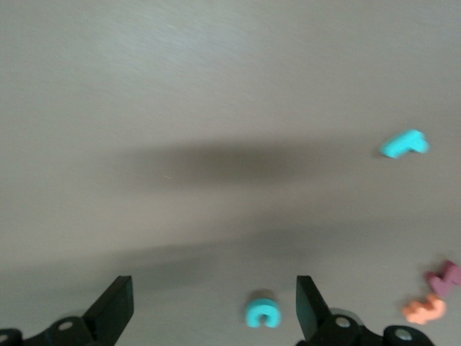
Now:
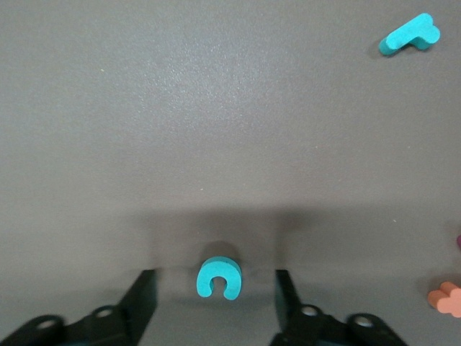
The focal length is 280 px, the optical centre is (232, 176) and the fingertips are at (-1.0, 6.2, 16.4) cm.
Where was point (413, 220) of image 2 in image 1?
[395, 264]
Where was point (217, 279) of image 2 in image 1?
[262, 316]
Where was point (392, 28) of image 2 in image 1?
[390, 137]
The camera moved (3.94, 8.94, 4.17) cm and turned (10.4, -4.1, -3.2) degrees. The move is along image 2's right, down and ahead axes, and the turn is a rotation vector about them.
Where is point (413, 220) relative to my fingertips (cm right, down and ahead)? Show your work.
Same point in image 1: (395, 264)
Lens distortion: small
Corrected for the turn = (395, 264) rotated by (-10.4, 4.1, 3.2) degrees = (431, 341)
Shift in y = 341 − 220 = 121 px
Pixels from centre = 341 − 176 = 165 px
Depth = (focal length × move down − pixels from centre × move ahead) / shift = (280 × 8.94 − 165 × 4.17) / 121 = (2503.2 − 688.05) / 121 = 1815.15 / 121 = 15.0 cm
Right of the camera = (x − centre x) × depth / focal length = (413 − 232) × 15.0 / 280 = 9.7 cm
Down from the camera = (y − centre y) × depth / focal length = (220 − 176) × 15.0 / 280 = 2.4 cm
Offset = (right, down, depth) − fingertips = (9.7, 2.4, 15.0) − (-1.0, 6.2, 16.4) = (10.7, -3.8, -1.4) cm
Between the fingers? no
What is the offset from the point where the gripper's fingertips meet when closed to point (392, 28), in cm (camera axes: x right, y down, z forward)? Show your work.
Same point in image 1: (390, 137)
Lens distortion: small
Corrected for the turn = (390, 137) rotated by (-10.4, 4.1, 3.2) degrees = (417, 197)
Shift in y = 197 − 28 = 169 px
Pixels from centre = 197 − 176 = 21 px
Depth = (focal length × move down − pixels from centre × move ahead) / shift = (280 × 8.94 − 21 × 4.17) / 169 = (2503.2 − 87.57) / 169 = 2415.63 / 169 = 14.3 cm
Right of the camera = (x − centre x) × depth / focal length = (392 − 232) × 14.3 / 280 = 8.2 cm
Down from the camera = (y − centre y) × depth / focal length = (28 − 176) × 14.3 / 280 = -7.6 cm
Offset = (right, down, depth) − fingertips = (8.2, -7.6, 14.3) − (-1.0, 6.2, 16.4) = (9.2, -13.8, -2.1) cm
Between the fingers? no
